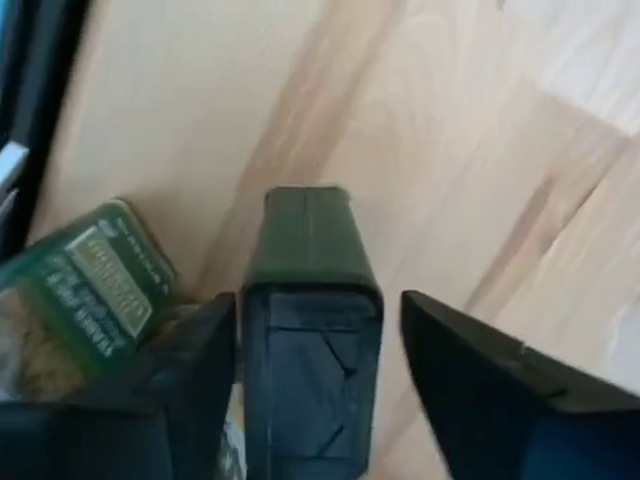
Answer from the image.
Q1. quick check: pixel (x=411, y=218) or the green-labelled jar near (x=39, y=314) closer to cam?
A1. green-labelled jar near (x=39, y=314)

Q2. quick check: pixel (x=492, y=27) or the upright dark green tin near (x=308, y=254) closer to cam?
A2. upright dark green tin near (x=308, y=254)

Q3. quick check: pixel (x=304, y=214) or pixel (x=160, y=159) closer to cam?
A3. pixel (x=304, y=214)

Q4. How far does pixel (x=167, y=210) lie from the point of view of this shot (centimetres)? Digits only.
A4. 16.4

Q5. Work out how far pixel (x=378, y=138) is from the camera's viewpoint. Report lengths in centimetres. Digits only.
A5. 15.7

Q6. Please give distance of the green-labelled jar near (x=39, y=314) from the upright dark green tin near (x=308, y=254). Report lengths in centimetres. Digits only.
A6. 6.7

Q7. how far is pixel (x=160, y=159) from pixel (x=492, y=27) in real life
Report lengths in centimetres. Digits only.
A7. 12.2

Q8. How far apart are pixel (x=304, y=214) and pixel (x=411, y=218) in real space, point to point (centimetres)? Digits only.
A8. 6.3

